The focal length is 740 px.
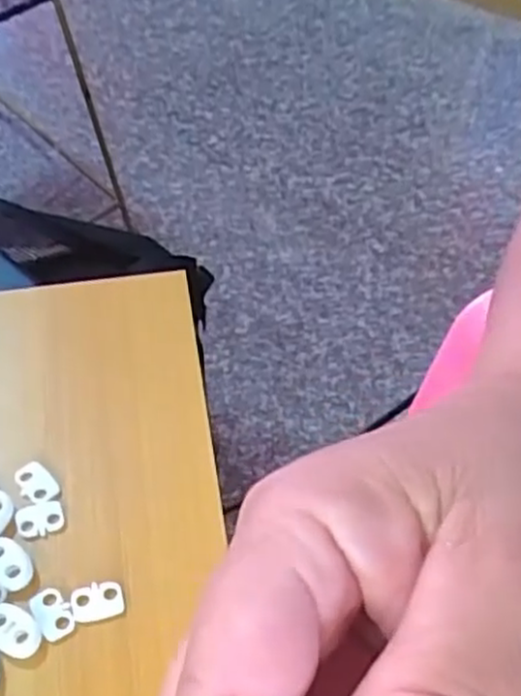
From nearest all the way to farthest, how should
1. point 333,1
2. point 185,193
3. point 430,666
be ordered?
point 430,666 → point 185,193 → point 333,1

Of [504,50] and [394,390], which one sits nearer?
[394,390]

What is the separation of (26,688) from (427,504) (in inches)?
6.70

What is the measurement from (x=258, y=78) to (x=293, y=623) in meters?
1.411

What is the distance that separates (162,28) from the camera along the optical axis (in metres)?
1.563

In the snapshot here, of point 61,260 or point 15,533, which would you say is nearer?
point 15,533

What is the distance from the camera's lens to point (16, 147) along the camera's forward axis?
130.5 centimetres

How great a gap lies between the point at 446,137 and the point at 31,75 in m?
0.761

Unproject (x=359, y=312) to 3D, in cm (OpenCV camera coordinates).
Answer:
(13.2, -4.1, 107.7)

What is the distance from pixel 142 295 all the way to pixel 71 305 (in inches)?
1.31

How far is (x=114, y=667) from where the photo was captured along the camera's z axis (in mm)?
237

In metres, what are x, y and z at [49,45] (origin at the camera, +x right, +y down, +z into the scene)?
(-0.416, -0.578, 1.530)

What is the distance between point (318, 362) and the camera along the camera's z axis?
1.015 metres

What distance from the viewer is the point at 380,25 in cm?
155.0

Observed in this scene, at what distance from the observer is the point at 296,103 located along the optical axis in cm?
138.2

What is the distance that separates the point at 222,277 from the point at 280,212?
16.3cm

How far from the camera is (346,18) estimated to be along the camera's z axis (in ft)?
5.086

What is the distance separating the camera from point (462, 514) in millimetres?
128

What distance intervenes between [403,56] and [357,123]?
20.9 centimetres

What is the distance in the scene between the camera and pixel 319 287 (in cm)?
110.4

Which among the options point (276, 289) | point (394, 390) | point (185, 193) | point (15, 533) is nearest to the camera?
point (15, 533)

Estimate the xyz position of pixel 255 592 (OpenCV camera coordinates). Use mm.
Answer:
(-1, 40, 117)

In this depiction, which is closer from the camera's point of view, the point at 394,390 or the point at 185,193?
the point at 394,390
